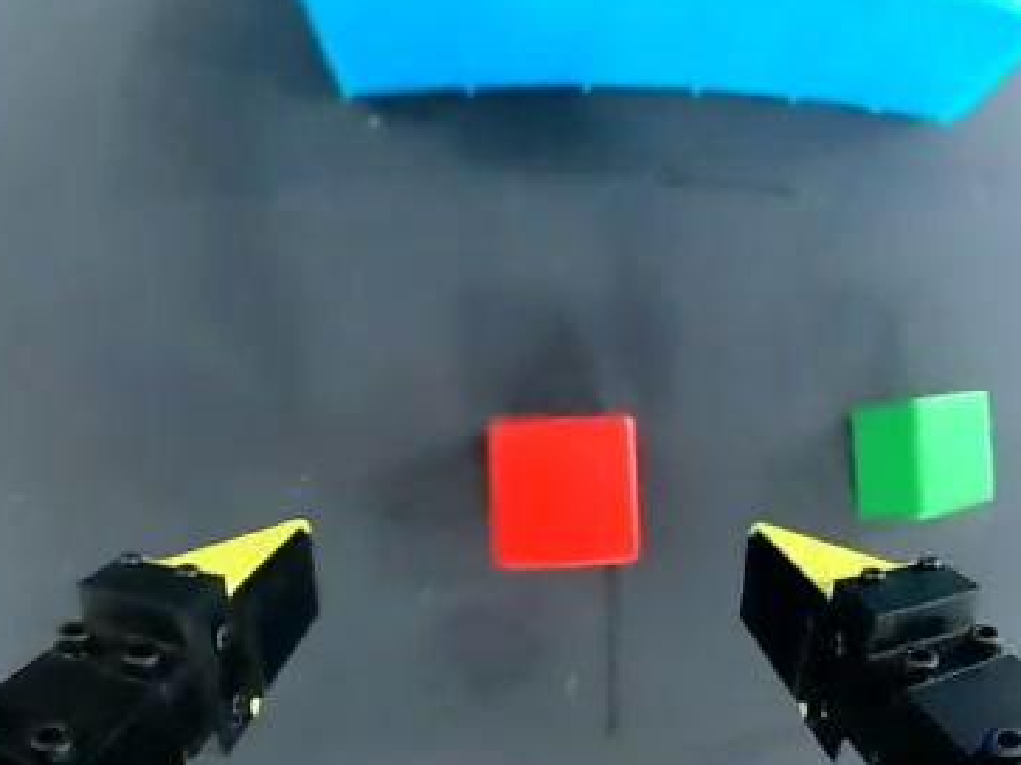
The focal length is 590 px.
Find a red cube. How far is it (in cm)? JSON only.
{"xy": [563, 471], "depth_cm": 11.5}
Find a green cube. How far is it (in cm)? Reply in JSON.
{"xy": [918, 448], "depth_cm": 12.0}
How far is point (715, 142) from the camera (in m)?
0.168
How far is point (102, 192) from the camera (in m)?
0.153
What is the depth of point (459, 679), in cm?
12.7
